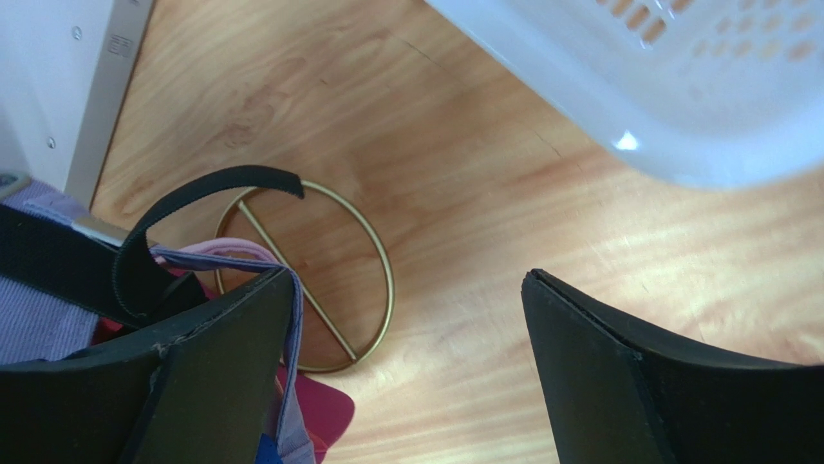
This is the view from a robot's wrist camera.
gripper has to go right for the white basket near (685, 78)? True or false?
True.

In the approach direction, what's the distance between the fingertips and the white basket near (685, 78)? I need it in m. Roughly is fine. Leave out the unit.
0.07

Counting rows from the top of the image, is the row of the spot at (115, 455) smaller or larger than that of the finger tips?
Larger.

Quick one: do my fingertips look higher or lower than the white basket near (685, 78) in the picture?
Lower.

